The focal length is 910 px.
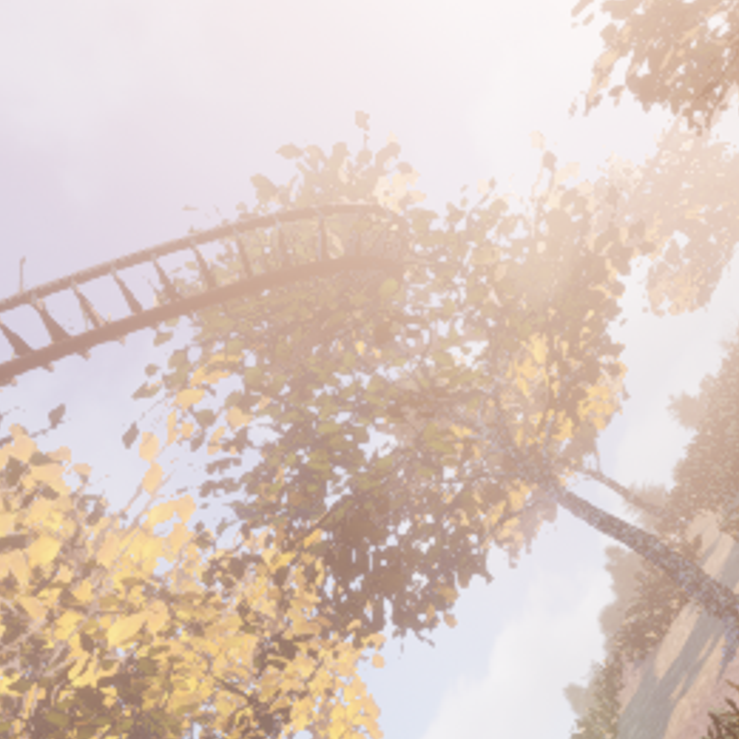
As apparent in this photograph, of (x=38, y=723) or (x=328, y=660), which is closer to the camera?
(x=38, y=723)

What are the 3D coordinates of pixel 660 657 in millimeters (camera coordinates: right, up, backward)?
(10513, -10365, -30966)

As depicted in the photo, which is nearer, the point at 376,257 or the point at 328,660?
the point at 376,257

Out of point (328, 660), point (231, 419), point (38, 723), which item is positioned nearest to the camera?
point (38, 723)

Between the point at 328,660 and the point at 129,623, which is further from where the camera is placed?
the point at 328,660

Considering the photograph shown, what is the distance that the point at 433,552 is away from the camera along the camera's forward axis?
2576 centimetres

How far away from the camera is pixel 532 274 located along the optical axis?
92.9 ft

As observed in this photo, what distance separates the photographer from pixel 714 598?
892 inches

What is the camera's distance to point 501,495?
32.2 metres

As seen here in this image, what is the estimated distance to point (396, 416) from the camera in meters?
22.3

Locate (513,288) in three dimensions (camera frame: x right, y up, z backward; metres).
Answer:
(4.27, 2.29, -25.77)

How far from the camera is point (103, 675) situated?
26542mm

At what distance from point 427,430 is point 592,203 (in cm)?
874

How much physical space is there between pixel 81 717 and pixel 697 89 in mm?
22976

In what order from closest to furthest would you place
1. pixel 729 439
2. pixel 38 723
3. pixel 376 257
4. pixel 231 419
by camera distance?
pixel 376 257 → pixel 38 723 → pixel 231 419 → pixel 729 439

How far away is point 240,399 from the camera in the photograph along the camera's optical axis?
2680cm

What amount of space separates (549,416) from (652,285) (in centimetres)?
1982

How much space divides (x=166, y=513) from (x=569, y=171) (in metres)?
17.7

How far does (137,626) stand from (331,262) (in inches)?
460

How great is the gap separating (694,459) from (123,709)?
2894 centimetres

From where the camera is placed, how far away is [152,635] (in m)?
27.9

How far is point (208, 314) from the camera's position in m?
24.5

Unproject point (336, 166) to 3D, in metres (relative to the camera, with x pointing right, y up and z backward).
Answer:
(-0.71, 6.05, -28.05)
